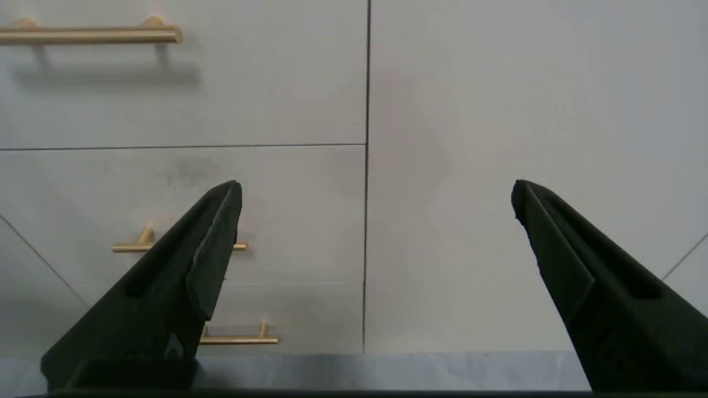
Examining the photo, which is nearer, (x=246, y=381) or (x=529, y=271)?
(x=529, y=271)

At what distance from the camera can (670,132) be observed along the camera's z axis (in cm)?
32.5

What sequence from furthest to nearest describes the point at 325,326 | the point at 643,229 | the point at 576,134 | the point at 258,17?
the point at 325,326
the point at 643,229
the point at 576,134
the point at 258,17

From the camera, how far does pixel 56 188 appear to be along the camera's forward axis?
1.193 feet

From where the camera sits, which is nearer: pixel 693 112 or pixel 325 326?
pixel 693 112

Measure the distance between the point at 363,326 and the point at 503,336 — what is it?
0.855 feet

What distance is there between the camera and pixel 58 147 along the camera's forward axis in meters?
0.325

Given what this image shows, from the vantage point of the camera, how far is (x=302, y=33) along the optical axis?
0.833ft

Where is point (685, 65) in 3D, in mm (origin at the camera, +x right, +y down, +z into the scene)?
(260, -100, 277)

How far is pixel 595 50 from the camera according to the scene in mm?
265

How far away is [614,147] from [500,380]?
19.58 inches

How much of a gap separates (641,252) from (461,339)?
0.322 metres

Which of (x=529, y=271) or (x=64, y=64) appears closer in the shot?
(x=64, y=64)

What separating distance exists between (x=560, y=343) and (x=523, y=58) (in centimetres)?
61.3

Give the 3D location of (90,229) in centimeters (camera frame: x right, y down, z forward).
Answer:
(-30.3, 4.0, 41.2)

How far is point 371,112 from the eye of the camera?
304 mm

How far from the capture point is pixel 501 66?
0.275 m

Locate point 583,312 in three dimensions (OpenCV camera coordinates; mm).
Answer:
(57, 29, 88)

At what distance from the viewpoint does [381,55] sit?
26.7cm

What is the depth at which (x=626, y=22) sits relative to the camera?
250 millimetres

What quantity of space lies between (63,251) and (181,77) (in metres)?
0.327

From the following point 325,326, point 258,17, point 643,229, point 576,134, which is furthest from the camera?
point 325,326

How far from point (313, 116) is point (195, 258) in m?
0.232
